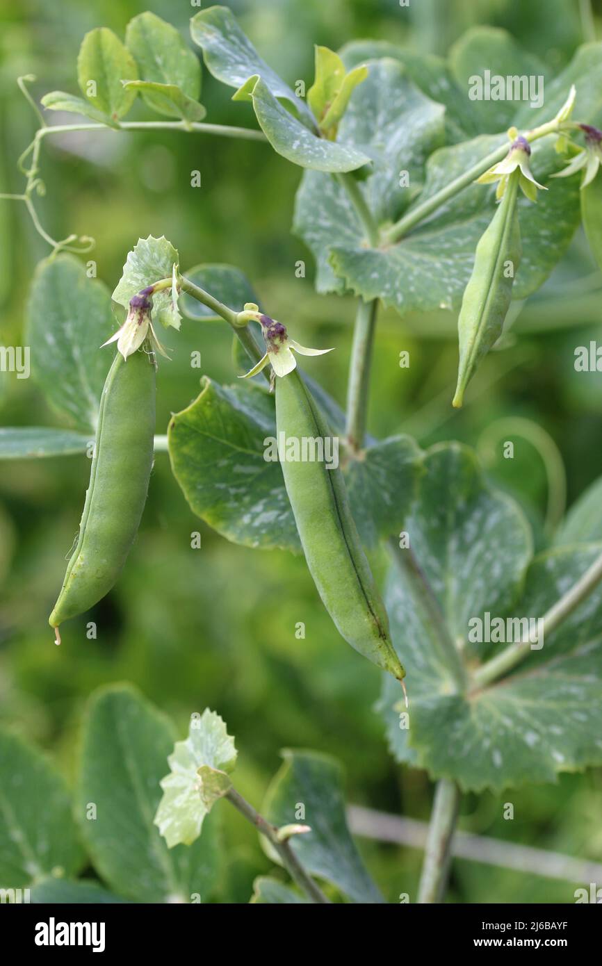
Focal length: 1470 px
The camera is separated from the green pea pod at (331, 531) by 30.9 cm.
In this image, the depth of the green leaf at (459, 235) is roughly 37.4 cm.
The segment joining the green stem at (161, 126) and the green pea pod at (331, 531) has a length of 11.5 cm.
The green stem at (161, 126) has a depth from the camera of 35.6 cm.
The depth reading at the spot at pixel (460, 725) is 40.5 cm.
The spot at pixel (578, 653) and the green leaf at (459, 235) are 12.4 cm apart.
